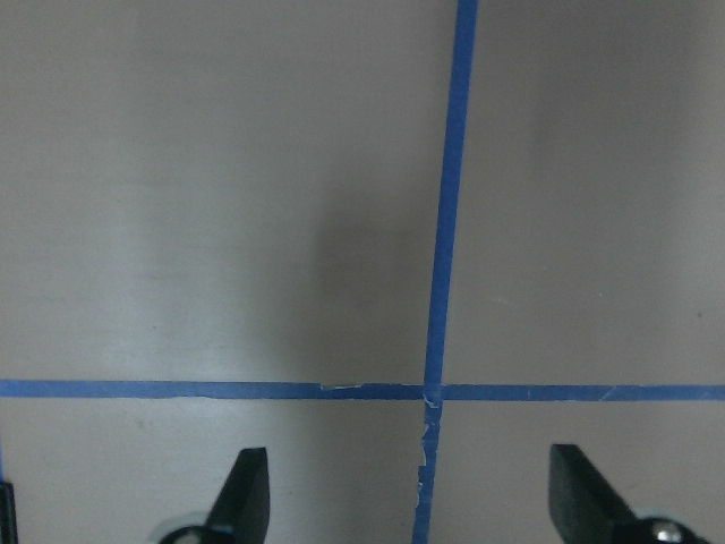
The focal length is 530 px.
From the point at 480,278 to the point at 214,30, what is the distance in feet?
0.598

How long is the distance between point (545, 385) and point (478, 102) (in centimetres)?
16.3

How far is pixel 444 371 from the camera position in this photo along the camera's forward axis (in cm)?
29.7

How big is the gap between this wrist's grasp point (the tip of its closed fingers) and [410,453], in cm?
15.4

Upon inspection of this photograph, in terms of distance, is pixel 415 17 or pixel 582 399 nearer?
pixel 415 17

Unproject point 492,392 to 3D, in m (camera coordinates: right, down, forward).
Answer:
(0.073, 0.068, 0.302)

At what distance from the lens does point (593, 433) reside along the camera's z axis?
31.3cm

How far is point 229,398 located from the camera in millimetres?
289

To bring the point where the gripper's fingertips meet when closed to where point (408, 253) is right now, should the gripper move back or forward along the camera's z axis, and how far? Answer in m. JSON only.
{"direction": "forward", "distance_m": 0.119}

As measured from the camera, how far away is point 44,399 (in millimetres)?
281

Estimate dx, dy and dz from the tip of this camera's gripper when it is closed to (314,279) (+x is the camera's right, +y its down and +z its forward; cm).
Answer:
(-4.0, -5.5, 11.8)

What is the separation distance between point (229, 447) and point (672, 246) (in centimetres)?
27.1

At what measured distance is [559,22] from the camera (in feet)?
0.851

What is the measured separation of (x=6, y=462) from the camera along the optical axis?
0.942 ft

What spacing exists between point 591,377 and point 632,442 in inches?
2.08

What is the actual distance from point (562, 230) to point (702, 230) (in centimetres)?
8.1

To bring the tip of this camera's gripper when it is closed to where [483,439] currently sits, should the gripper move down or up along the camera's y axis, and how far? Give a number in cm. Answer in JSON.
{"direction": "down", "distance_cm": 3.9}

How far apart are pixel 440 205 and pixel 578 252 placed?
0.082m

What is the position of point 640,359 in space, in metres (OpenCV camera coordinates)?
(0.160, 0.050, 0.305)

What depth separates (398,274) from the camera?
0.924 ft

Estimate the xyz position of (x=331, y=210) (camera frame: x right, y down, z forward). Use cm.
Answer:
(-1.8, -3.3, 27.1)

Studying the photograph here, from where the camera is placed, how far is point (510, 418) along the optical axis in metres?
0.307

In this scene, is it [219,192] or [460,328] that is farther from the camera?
[460,328]

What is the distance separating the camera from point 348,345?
288 millimetres

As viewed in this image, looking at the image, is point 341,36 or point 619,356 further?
point 619,356
